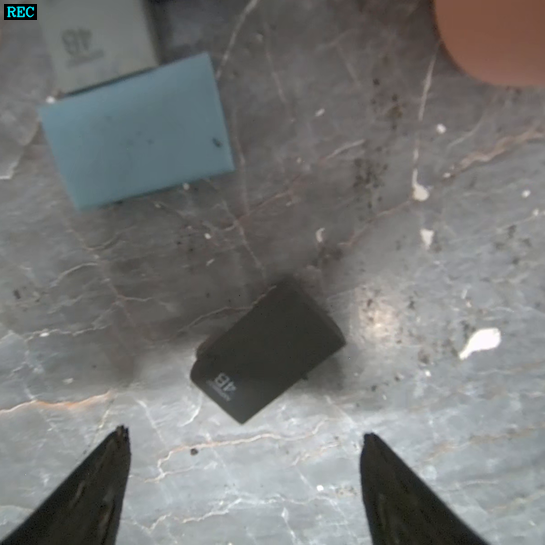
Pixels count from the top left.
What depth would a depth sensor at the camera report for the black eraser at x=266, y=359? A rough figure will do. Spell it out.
ten centimetres
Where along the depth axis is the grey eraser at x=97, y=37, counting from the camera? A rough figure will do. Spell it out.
seven centimetres
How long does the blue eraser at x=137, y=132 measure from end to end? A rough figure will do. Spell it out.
five centimetres
